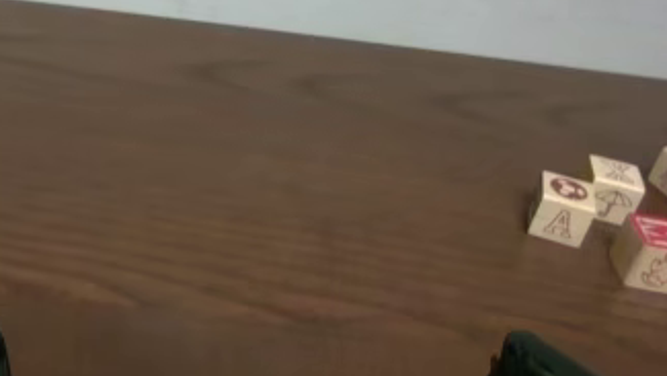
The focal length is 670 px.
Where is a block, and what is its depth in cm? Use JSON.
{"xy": [651, 253], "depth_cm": 35.6}
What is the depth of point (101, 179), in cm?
39.8
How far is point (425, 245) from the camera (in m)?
0.378
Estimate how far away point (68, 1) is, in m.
0.616
